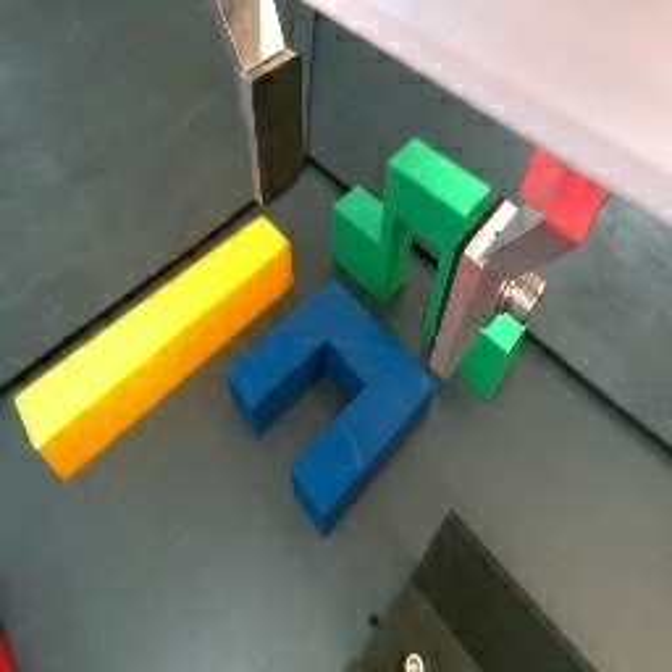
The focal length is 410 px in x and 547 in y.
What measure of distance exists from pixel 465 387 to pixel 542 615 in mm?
130

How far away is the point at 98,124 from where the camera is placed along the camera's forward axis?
32.4 cm

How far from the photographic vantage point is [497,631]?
0.209 meters

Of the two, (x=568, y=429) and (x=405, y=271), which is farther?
(x=405, y=271)

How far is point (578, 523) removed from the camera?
25.7 centimetres

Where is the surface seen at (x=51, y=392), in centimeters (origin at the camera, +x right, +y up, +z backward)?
(-17.6, -2.5, -25.9)

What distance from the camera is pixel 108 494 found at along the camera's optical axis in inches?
10.47

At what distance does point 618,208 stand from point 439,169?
0.139 metres

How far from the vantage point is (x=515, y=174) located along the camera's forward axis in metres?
0.329

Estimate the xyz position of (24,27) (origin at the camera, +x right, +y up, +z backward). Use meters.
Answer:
(-0.221, 0.170, -0.298)

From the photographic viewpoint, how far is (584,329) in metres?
0.302

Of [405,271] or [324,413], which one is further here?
[405,271]

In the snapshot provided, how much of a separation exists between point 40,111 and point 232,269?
0.548 ft

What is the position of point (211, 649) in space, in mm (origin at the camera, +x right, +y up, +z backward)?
(-64, -129, -225)

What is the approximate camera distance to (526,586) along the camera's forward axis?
0.788 ft

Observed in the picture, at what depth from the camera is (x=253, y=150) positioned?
16.0cm

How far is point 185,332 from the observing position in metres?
0.287

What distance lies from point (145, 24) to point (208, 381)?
0.232 metres

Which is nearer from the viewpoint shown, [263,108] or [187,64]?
[263,108]

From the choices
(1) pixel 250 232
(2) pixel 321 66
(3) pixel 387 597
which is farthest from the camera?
(2) pixel 321 66

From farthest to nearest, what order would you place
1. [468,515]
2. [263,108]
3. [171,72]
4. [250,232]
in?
1. [171,72]
2. [250,232]
3. [468,515]
4. [263,108]

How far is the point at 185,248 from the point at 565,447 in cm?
32.5

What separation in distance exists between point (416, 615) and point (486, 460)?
94 mm
